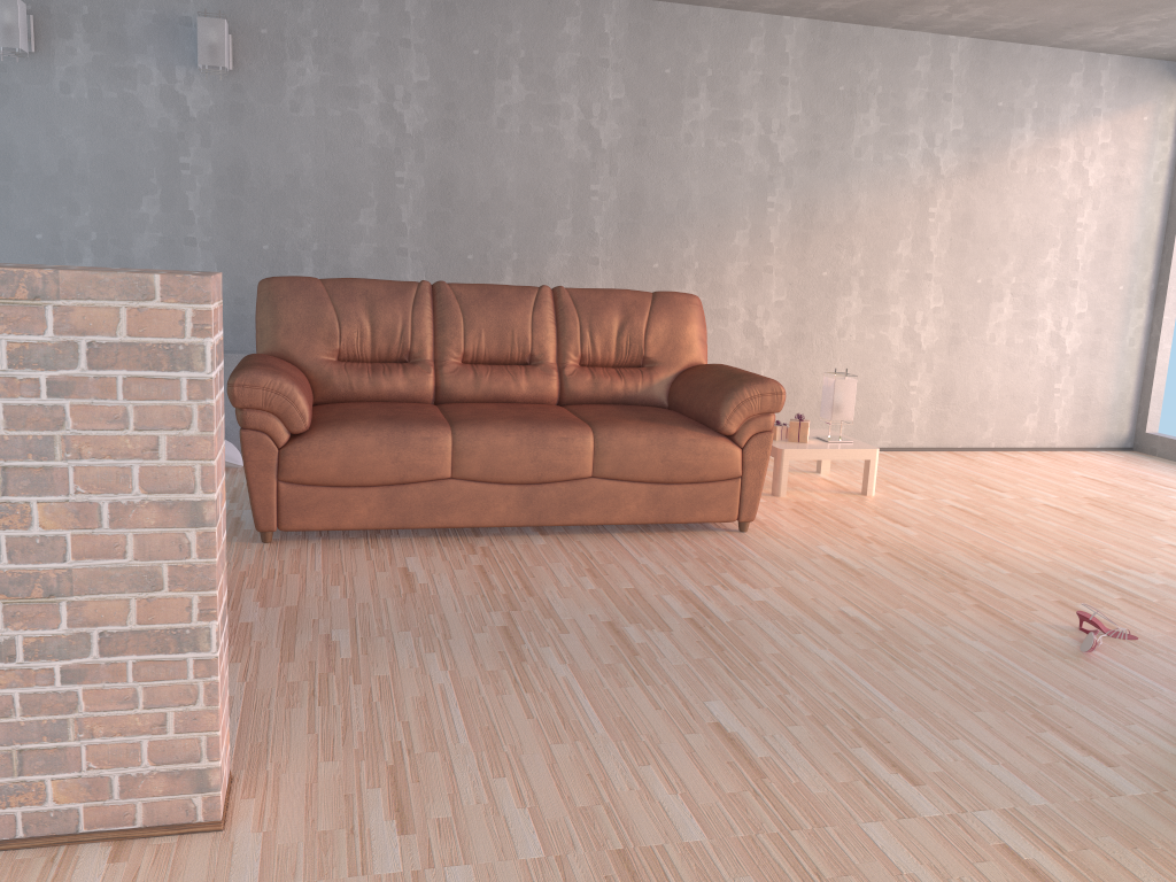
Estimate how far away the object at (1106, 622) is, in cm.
329.1
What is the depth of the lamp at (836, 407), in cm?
521.0
